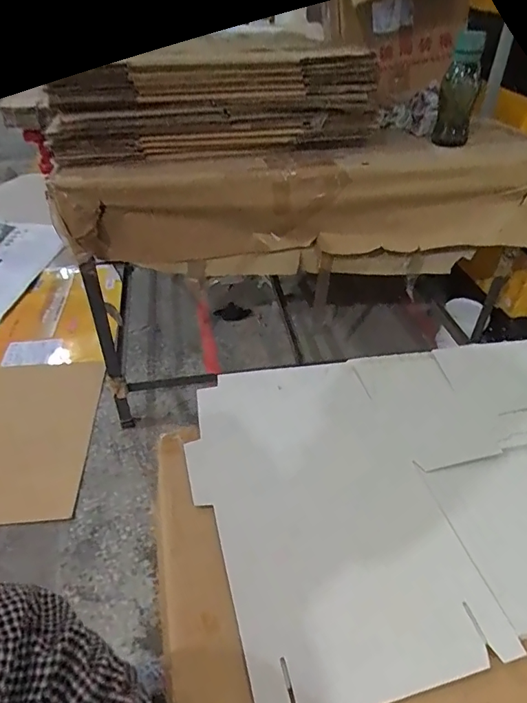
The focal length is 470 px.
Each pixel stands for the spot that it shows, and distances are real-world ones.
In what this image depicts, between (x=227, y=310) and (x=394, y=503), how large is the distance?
1.74 metres

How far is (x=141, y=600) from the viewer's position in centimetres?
116.5

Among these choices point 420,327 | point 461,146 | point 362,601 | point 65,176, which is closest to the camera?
point 362,601

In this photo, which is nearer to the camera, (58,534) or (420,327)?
(58,534)

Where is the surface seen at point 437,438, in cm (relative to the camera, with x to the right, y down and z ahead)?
(20.9, 10.4, 56.3)

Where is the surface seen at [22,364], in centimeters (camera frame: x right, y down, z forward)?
(-105.3, 5.6, 205.4)

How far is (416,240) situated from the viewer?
1250mm

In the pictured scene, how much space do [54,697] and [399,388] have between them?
45.1 centimetres

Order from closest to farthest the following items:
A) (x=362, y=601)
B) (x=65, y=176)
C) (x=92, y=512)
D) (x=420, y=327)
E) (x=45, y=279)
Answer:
(x=362, y=601) → (x=65, y=176) → (x=92, y=512) → (x=420, y=327) → (x=45, y=279)

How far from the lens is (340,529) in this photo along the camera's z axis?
487 mm

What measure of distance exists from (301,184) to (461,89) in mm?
467

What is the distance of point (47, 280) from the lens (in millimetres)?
2442

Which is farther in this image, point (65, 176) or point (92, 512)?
point (92, 512)

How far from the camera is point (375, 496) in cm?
51.2

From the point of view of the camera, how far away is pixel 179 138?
4.255 feet

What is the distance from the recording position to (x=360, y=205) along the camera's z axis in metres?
1.15

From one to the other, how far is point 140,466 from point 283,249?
81.5 centimetres

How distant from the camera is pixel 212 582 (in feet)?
1.48

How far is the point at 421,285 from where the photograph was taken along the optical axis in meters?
2.00

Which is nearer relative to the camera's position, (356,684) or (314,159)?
(356,684)

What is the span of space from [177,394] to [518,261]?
1268 millimetres

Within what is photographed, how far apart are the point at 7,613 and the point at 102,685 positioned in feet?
0.25

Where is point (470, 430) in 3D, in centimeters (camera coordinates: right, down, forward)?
(25.5, 9.8, 58.0)
